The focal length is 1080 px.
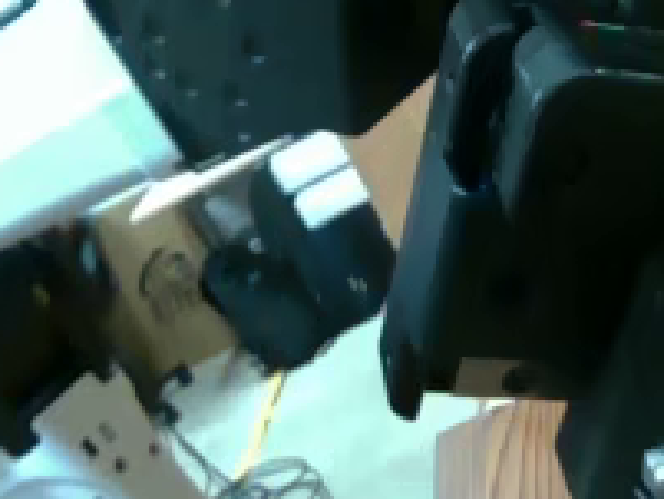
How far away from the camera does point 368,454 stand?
10.138 feet

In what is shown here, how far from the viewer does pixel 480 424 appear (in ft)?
3.347

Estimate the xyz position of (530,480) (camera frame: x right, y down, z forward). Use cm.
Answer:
(16.8, 19.5, 88.6)

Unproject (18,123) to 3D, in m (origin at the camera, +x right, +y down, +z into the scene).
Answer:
(-0.088, -0.035, 0.316)

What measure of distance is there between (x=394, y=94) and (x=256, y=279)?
3.723 m

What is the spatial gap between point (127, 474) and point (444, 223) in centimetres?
33.0

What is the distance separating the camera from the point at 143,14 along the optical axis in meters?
0.256

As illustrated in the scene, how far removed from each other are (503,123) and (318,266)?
3.742 metres

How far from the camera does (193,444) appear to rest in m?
3.727

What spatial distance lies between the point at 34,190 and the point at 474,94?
8.76 inches

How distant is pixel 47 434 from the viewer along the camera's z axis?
1.392ft

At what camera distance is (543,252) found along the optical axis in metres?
0.135

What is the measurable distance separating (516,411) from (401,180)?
9.60 inches

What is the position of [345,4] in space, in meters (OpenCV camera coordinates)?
(0.003, -0.049, 0.218)

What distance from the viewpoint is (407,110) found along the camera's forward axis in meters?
0.954

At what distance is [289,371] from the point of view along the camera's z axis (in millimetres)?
3973

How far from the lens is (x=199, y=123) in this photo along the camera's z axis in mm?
264
